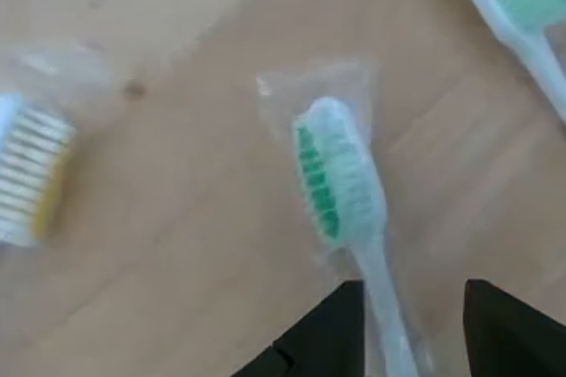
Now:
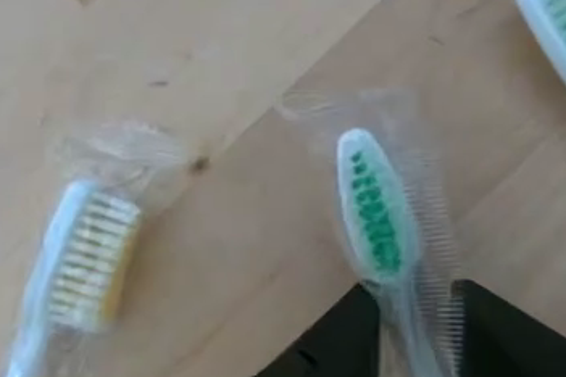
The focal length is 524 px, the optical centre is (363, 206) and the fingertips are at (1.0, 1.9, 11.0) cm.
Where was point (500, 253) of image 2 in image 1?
[420, 183]
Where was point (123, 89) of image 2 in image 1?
[56, 8]
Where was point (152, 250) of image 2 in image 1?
[85, 169]
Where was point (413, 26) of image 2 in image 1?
out of view
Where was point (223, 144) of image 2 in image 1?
[157, 69]
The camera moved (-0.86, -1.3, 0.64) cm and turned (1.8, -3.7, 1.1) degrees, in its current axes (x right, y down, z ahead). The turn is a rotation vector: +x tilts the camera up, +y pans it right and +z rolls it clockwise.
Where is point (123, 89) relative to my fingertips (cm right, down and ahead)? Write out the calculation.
Match in image 1: (56, 8)
Lens distortion: small
Corrected for the turn = (56, 8) rotated by (-1.8, 3.7, -1.1) degrees = (99, 38)
Shift in y = 38 - 89 = -51 px
Pixels from centre = 38 - 206 = -168 px
Depth = (focal length * move down - pixels from centre * move ahead) / shift = (524 * (-1.3) - (-168) * 0.64) / (-51) = (-681.2 - (-107.52)) / (-51) = -573.68 / (-51) = 11.2 cm
Right of the camera = (x - centre x) * depth / focal length = (123 - 363) * 11.2 / 524 = -5.1 cm
Down from the camera = (y - centre y) * depth / focal length = (89 - 206) * 11.2 / 524 = -2.5 cm
From the fingertips = (right, down, depth) - fingertips = (-5.1, -2.5, 11.2) - (1.0, 1.9, 11.0) = (-6.1, -4.4, 0.2) cm
Is that point where the fingertips would close? no
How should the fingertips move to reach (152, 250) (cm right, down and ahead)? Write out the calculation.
Match in image 1: (85, 169)
Lens distortion: small
Corrected for the turn = (85, 169) rotated by (-1.8, 3.7, -1.1) degrees = (127, 191)
Shift in y = 191 - 250 = -59 px
Pixels from centre = 191 - 206 = -15 px
Depth = (focal length * move down - pixels from centre * move ahead) / shift = (524 * (-1.3) - (-15) * 0.64) / (-59) = (-681.2 - (-9.6)) / (-59) = -671.6 / (-59) = 11.4 cm
Right of the camera = (x - centre x) * depth / focal length = (152 - 363) * 11.4 / 524 = -4.6 cm
Down from the camera = (y - centre y) * depth / focal length = (250 - 206) * 11.4 / 524 = 1.0 cm
From the fingertips = (right, down, depth) - fingertips = (-4.6, 1.0, 11.4) - (1.0, 1.9, 11.0) = (-5.6, -0.9, 0.4) cm
Is that point where the fingertips would close? no
